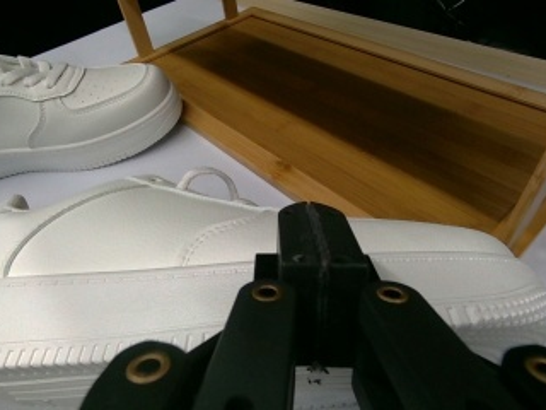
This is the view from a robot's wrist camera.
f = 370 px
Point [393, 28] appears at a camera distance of 46.1 centimeters.
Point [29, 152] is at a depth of 31.6 centimeters.
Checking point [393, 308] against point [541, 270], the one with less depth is point [393, 308].
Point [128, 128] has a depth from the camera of 31.5 centimeters.
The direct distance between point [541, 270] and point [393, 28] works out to 35.8 centimeters.
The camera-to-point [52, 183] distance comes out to 32.7 centimeters.
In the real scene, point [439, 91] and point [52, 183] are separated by 36.0 centimeters, point to point.
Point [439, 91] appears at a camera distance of 33.9 centimeters.
